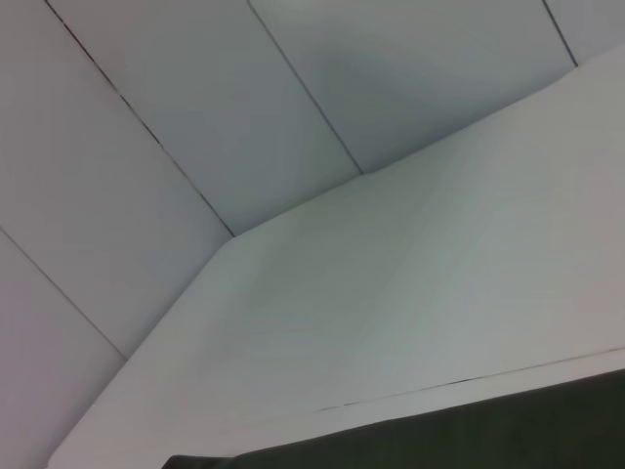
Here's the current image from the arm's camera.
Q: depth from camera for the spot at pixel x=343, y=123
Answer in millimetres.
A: ~1060 mm
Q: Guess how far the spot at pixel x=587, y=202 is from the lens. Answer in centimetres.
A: ~56.7 cm
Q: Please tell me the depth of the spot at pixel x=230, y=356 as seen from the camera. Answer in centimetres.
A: ~78.7 cm
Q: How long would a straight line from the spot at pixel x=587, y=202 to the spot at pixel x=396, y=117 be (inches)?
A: ~19.5 in
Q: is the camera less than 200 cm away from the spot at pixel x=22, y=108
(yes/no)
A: yes
